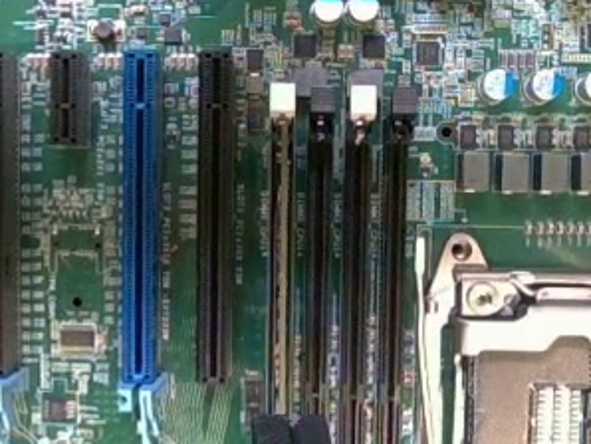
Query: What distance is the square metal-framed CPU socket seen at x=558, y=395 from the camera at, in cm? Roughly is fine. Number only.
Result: 22
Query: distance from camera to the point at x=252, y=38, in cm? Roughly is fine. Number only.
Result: 22
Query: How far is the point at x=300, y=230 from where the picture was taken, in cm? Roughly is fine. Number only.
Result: 22
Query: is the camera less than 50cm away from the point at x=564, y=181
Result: yep
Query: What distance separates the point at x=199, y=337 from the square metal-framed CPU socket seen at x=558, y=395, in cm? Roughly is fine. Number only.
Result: 10
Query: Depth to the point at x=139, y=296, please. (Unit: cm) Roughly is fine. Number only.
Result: 21
